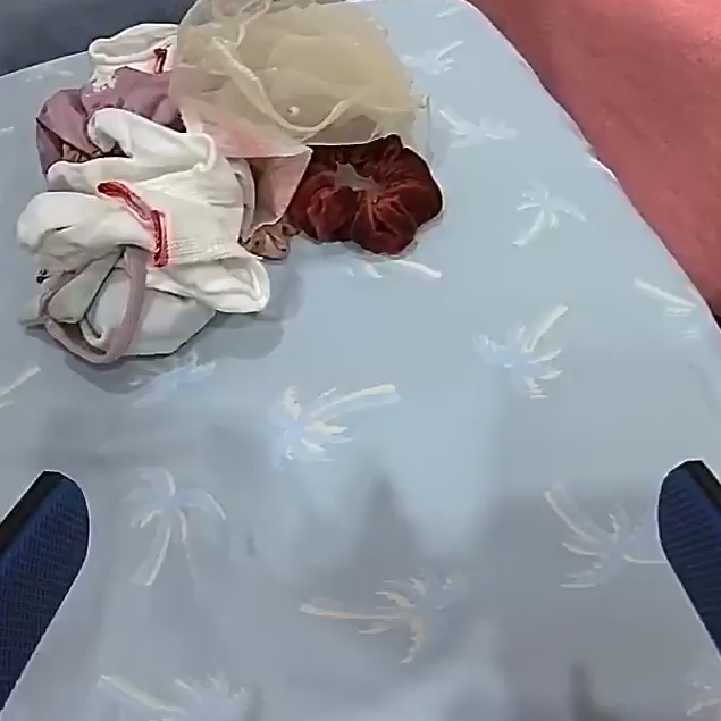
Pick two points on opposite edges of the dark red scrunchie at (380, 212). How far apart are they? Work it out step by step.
Real size ≈ 7.3 cm
Edges: (303, 176), (442, 207)
Size in pixels = √((442 - 303)² + (207 - 176)²) = 142 px
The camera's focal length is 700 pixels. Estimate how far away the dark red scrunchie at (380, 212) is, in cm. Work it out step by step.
Distance = focal length × real size / size in pixels = 700 × 7.3 / 142 = 36.0 cm
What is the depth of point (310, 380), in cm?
29.9
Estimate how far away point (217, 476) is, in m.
0.27
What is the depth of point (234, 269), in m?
0.29
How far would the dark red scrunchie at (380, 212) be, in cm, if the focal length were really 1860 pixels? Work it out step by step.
Distance = focal length × real size / size in pixels = 1860 × 7.3 / 142 = 95.6 cm
